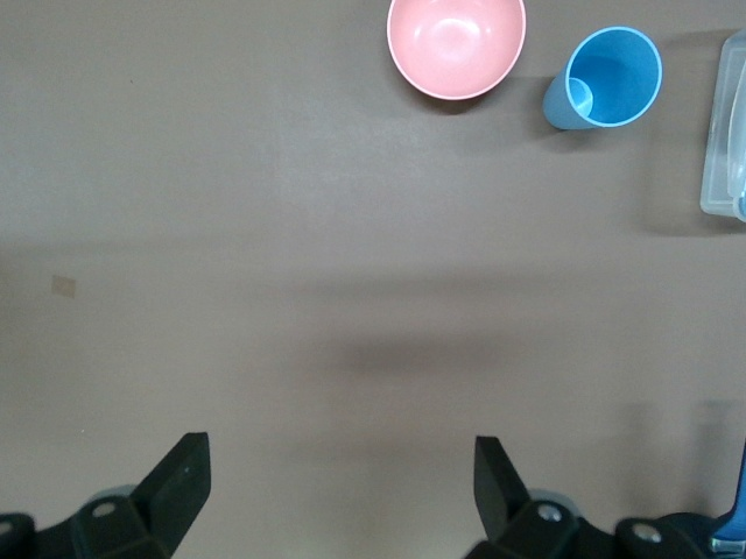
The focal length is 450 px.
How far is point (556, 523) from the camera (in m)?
0.10
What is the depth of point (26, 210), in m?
0.54
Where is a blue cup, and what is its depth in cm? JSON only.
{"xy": [607, 84], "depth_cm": 45.9}
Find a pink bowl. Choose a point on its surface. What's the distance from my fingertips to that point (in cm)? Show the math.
Where the fingertips would meet: at (346, 445), depth ~ 16.4 cm
Pink bowl: at (455, 47), depth ~ 47.9 cm
Ahead = object depth - fingertip depth = 47.9 - 16.4 = 31.5 cm
Right of the fingertips ~ 9.5 cm
Down from the fingertips ~ -31.0 cm
Distance = sqrt(ahead**2 + right**2 + down**2) = sqrt(31.5**2 + 9.5**2 + (-31.0)**2) = 45.2 cm
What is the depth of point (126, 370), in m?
0.57
